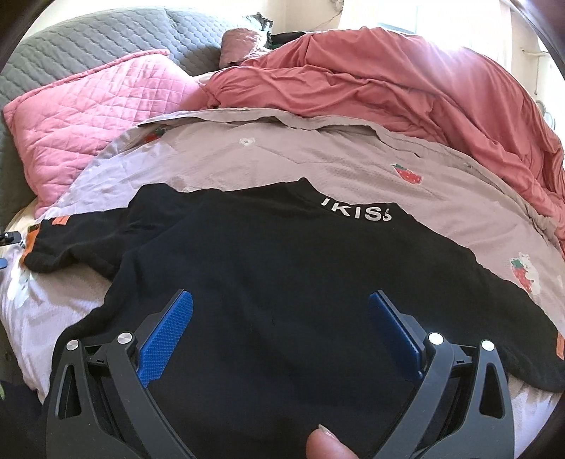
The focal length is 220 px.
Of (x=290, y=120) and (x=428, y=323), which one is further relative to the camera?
(x=290, y=120)

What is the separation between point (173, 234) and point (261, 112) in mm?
382

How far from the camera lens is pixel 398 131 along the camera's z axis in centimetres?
46.0

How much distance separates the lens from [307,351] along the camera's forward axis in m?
0.14

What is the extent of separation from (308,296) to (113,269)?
7.28 inches

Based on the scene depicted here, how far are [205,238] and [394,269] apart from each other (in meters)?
0.19

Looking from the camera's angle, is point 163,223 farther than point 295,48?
No

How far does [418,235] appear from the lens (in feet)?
0.74

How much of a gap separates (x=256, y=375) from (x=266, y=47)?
1.52m

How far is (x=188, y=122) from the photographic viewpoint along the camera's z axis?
0.43 meters

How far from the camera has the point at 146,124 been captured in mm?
409

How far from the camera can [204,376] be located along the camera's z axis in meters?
0.11

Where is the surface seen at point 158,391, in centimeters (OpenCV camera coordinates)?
(-7.9, 10.3, 9.5)

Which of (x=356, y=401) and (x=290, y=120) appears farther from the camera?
(x=290, y=120)

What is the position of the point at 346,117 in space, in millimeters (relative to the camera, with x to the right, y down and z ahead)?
(150, -264, 430)

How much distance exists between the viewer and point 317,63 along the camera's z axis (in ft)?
1.48

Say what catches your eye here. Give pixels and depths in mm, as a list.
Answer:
- bed (318, 159): 351 mm

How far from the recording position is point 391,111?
0.44 meters
